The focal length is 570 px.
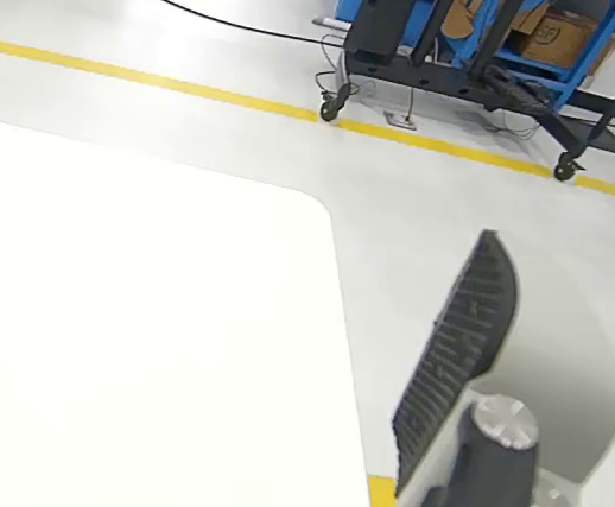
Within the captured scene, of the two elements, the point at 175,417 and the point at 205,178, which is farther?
the point at 205,178

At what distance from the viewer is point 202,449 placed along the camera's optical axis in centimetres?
31.7

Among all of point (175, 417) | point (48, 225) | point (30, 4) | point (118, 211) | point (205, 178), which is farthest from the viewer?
point (30, 4)

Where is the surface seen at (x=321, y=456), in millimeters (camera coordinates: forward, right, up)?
(347, 9, -118)

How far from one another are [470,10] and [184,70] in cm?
147.4

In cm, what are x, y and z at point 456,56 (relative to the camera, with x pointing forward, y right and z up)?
(285.7, 69.0, 92.6)

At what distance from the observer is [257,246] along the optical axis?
0.452 meters

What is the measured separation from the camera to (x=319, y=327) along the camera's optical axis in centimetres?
41.9

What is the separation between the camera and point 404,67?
2438 mm

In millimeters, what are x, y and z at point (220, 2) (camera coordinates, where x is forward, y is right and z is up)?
(2760, -398, 1256)

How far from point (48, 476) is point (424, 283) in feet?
4.978

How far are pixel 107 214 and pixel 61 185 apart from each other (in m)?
0.046

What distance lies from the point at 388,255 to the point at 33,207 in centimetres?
142.4

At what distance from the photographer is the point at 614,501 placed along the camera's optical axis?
1386mm

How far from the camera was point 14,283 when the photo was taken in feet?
1.108

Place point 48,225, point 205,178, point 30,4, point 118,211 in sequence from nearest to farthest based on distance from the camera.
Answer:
point 48,225 → point 118,211 → point 205,178 → point 30,4

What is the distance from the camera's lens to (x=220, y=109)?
6.645ft

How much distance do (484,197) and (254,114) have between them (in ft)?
2.783

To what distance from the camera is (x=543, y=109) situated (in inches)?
100.80

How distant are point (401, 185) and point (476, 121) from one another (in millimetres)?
748

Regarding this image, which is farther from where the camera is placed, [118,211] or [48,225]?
[118,211]

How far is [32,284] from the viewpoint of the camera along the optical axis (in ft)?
1.124
